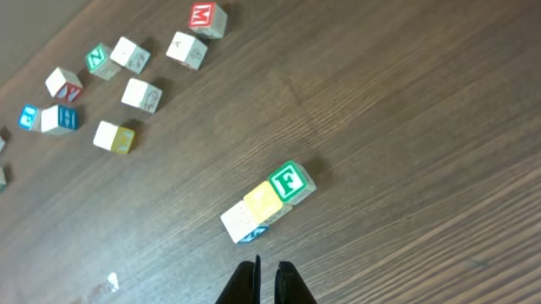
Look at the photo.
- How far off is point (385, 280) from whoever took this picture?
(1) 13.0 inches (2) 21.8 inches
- 1
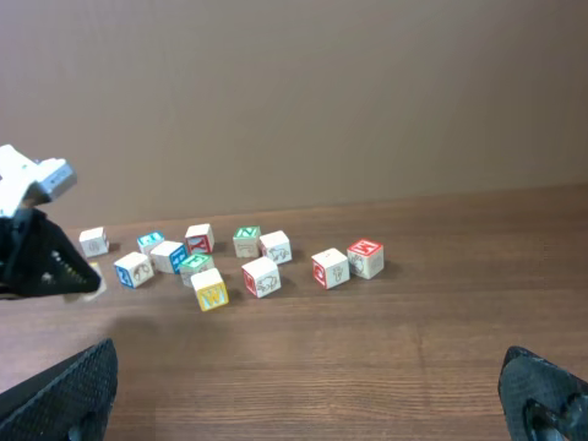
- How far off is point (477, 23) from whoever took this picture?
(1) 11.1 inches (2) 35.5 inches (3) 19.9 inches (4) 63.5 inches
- 3
